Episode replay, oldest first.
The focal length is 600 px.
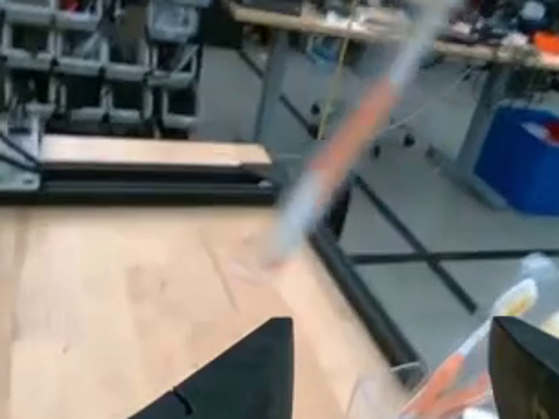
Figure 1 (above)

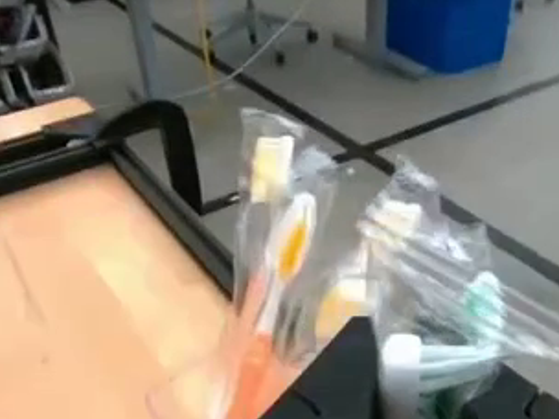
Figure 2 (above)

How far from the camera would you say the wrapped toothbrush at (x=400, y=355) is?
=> about 0.08 meters
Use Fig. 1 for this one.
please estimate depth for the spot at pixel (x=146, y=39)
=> about 2.22 meters
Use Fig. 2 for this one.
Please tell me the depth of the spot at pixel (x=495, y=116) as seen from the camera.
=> about 2.50 meters
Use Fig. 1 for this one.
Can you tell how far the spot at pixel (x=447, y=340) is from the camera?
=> about 1.94 meters
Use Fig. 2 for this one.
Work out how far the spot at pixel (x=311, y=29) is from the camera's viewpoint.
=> about 3.34 meters
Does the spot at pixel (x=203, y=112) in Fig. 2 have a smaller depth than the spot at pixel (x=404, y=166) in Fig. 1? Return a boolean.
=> true
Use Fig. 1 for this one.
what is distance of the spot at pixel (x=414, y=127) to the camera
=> about 3.62 meters
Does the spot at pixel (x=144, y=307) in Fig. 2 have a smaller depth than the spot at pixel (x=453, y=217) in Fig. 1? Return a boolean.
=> true
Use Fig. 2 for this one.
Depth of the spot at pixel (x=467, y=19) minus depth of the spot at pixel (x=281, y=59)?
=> about -0.43 meters
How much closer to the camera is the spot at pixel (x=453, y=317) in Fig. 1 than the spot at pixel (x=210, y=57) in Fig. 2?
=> 1.08 meters
